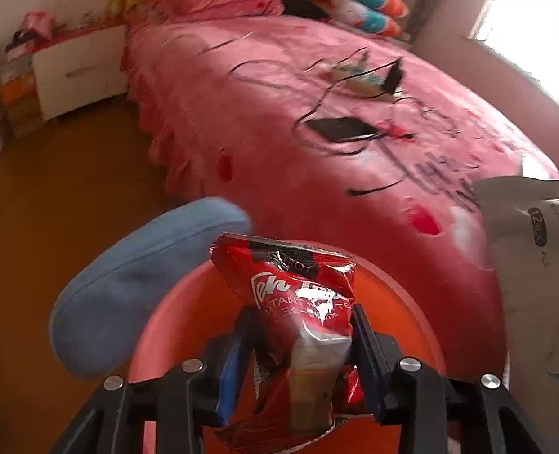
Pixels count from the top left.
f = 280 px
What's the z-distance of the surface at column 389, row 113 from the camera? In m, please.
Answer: about 0.532 metres
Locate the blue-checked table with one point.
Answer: not visible
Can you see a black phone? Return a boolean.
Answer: true
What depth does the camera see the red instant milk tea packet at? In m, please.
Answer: about 0.111 metres
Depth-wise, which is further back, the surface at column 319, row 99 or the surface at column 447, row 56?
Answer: the surface at column 447, row 56
